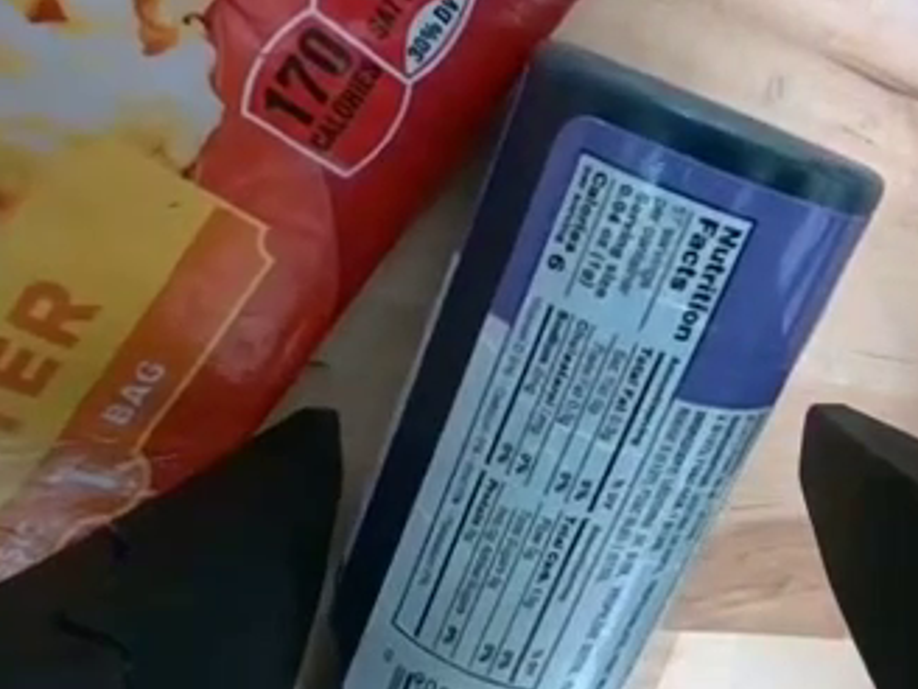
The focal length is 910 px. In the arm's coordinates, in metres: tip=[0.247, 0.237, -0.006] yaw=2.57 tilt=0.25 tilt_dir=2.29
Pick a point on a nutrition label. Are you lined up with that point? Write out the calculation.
Nutrition label: at (577, 446)
Where the gripper would land: (593, 454)
Error right in the image ≈ -0.010 m
Error up in the image ≈ 0.017 m
Image right, in the arm's axes = (cos(yaw), sin(yaw)) = (cos(2.57), sin(2.57)) = (-0.841, 0.541)
Image up, in the arm's axes = (-sin(yaw), cos(yaw)) = (-0.541, -0.841)
Move = error right × image right + error up × image up = -0.010 × (-0.841, 0.541) + 0.017 × (-0.541, -0.841) = (-0.001, -0.020) m
Target = tip + move = (0.247, 0.237) + (-0.001, -0.020) = (0.246, 0.217) m
Length of the move = √((-0.001)² + (-0.020)²) = 0.02002 m
Lined up (within 0.02 m)? 0.02002 ≥ 0.02, so no
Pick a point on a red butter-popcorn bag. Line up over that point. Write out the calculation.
Red butter-popcorn bag: at (32, 141)
Where the gripper would land: (593, 454)
Error right in the image ≈ -0.054 m
Error up in the image ≈ 0.043 m
Image right, in the arm's axes = (cos(yaw), sin(yaw)) = (cos(2.57), sin(2.57)) = (-0.841, 0.541)
Image up, in the arm's axes = (-sin(yaw), cos(yaw)) = (-0.541, -0.841)
Move = error right × image right + error up × image up = -0.054 × (-0.841, 0.541) + 0.043 × (-0.541, -0.841) = (0.022, -0.065) m
Target = tip + move = (0.247, 0.237) + (0.022, -0.065) = (0.269, 0.172) m
Length of the move = √(0.022² + (-0.065)²) = 0.069 m
Lined up to begin with (within 0.02 m)? 0.069 ≥ 0.02, so no
